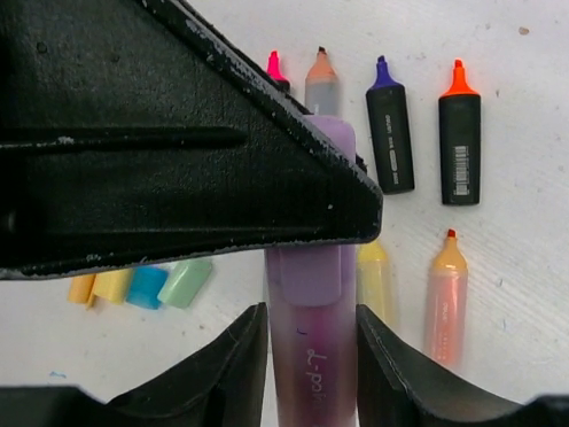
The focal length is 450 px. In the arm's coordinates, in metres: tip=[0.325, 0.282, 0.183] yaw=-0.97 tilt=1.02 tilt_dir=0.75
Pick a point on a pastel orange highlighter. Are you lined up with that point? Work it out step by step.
Pastel orange highlighter: pixel (449, 271)
Spot straight below the gripper: (307, 293)
Offset right in the picture ≈ 0.054 m
Offset up in the picture ≈ 0.015 m
Picture right, in the arm's axes = (cos(yaw), sin(yaw)) = (cos(-0.97), sin(-0.97)) = (0.565, -0.825)
Picture up, in the arm's axes = (-sin(yaw), cos(yaw)) = (0.825, 0.565)
Move = offset right * picture right + offset up * picture up = 0.054 * (0.565, -0.825) + 0.015 * (0.825, 0.565) = (0.043, -0.036) m
Goal = tip + move = (0.325, 0.282) + (0.043, -0.036) = (0.368, 0.246) m
Length of the move = sqrt(0.043^2 + (-0.036)^2) = 0.056 m
Lined up (within 0.02 m)? 0.056 >= 0.02, so no
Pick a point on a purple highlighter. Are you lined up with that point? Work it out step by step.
Purple highlighter: pixel (311, 280)
Spot straight below the gripper: (307, 293)
Offset right in the picture ≈ 0.009 m
Offset up in the picture ≈ 0.003 m
Picture right, in the arm's axes = (cos(yaw), sin(yaw)) = (cos(-0.97), sin(-0.97)) = (0.565, -0.825)
Picture up, in the arm's axes = (-sin(yaw), cos(yaw)) = (0.825, 0.565)
Move = offset right * picture right + offset up * picture up = 0.009 * (0.565, -0.825) + 0.003 * (0.825, 0.565) = (0.008, -0.006) m
Goal = tip + move = (0.325, 0.282) + (0.008, -0.006) = (0.333, 0.276) m
Length of the move = sqrt(0.008^2 + (-0.006)^2) = 0.010 m
Lined up (within 0.02 m)? 0.010 < 0.02, so yes
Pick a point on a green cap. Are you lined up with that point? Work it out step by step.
Green cap: pixel (189, 274)
Spot straight below the gripper: (307, 293)
Offset right in the picture ≈ -0.127 m
Offset up in the picture ≈ 0.016 m
Picture right, in the arm's axes = (cos(yaw), sin(yaw)) = (cos(-0.97), sin(-0.97)) = (0.565, -0.825)
Picture up, in the arm's axes = (-sin(yaw), cos(yaw)) = (0.825, 0.565)
Move = offset right * picture right + offset up * picture up = -0.127 * (0.565, -0.825) + 0.016 * (0.825, 0.565) = (-0.059, 0.114) m
Goal = tip + move = (0.325, 0.282) + (-0.059, 0.114) = (0.266, 0.396) m
Length of the move = sqrt((-0.059)^2 + 0.114^2) = 0.128 m
Lined up (within 0.02 m)? 0.128 >= 0.02, so no
